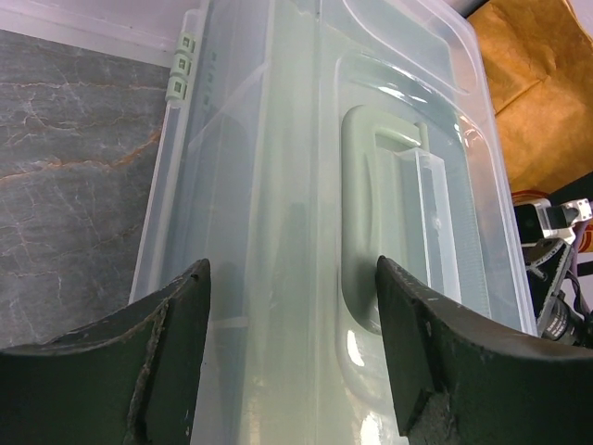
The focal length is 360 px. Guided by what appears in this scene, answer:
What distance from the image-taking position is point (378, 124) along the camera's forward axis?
0.192 metres

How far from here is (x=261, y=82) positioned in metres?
0.161

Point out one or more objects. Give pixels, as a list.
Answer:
- clear lid (278, 139)

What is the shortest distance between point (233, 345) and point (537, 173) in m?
0.462

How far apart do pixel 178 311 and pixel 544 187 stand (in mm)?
497

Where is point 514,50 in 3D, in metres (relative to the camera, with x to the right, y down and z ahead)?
(0.236, -0.192, 0.399)

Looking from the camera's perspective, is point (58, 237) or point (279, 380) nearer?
point (279, 380)

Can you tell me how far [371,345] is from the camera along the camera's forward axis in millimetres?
149

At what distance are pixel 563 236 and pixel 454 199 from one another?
0.697 ft

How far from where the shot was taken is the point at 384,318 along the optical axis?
13.1 cm

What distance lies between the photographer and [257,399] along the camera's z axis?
11.8 cm

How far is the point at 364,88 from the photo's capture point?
0.200 metres

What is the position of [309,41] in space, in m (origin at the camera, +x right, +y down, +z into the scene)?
(0.003, -0.092, 0.183)

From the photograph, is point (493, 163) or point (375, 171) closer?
point (375, 171)

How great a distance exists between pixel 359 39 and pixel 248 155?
0.354ft

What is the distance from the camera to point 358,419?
137mm

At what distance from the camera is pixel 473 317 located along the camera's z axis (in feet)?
0.293

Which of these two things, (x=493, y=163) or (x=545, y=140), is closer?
(x=493, y=163)
